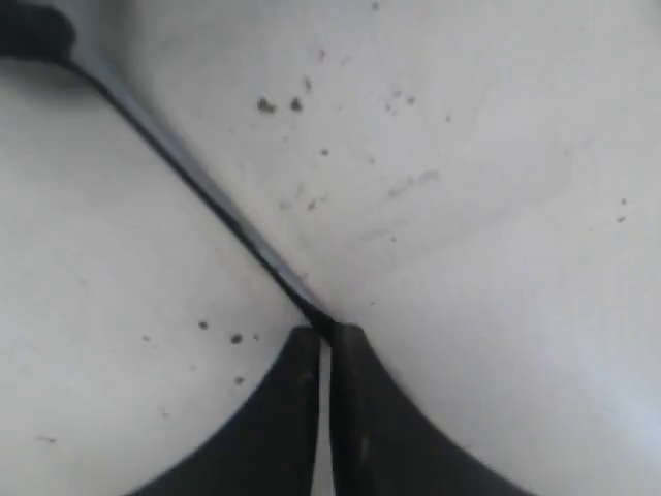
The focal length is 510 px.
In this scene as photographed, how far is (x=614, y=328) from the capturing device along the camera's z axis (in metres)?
0.15

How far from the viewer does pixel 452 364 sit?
14.4cm

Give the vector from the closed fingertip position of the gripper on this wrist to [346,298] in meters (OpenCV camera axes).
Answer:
(0.005, -0.015, 0.003)

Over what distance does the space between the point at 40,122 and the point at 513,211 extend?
99 mm

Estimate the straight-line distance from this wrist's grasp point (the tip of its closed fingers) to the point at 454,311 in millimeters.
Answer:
37

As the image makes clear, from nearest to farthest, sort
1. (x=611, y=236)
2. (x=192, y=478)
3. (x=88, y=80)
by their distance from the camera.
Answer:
(x=192, y=478) → (x=88, y=80) → (x=611, y=236)

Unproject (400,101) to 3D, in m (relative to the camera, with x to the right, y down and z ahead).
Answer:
(0.014, -0.024, 0.099)

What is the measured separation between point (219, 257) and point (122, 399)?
46mm

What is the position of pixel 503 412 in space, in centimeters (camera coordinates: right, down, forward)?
(5.4, 5.8, 16.0)

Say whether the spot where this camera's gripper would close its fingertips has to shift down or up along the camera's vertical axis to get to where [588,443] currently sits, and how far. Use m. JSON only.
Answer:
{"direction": "down", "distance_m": 0.044}

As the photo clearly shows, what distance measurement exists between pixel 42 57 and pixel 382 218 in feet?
0.23

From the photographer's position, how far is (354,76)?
94 millimetres

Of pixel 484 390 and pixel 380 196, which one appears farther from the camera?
pixel 484 390

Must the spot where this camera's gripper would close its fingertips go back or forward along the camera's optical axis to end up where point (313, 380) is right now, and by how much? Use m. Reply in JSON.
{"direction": "back", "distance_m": 0.030}

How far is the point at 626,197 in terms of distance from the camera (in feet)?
0.41

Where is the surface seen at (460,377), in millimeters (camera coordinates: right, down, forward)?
(37, 43, 147)

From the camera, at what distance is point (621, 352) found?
0.516 ft

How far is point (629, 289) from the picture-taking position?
0.14 metres

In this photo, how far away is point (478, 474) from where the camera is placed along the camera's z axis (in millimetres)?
64

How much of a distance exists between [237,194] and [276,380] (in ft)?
0.12

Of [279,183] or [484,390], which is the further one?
[484,390]

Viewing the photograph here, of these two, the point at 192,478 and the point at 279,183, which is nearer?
the point at 192,478

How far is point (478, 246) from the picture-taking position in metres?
0.12

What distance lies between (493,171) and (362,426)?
0.06 m

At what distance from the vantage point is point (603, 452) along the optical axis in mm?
184

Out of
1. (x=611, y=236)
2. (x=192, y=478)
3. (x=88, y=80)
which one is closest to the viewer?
(x=192, y=478)

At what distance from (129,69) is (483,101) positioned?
6.7 centimetres
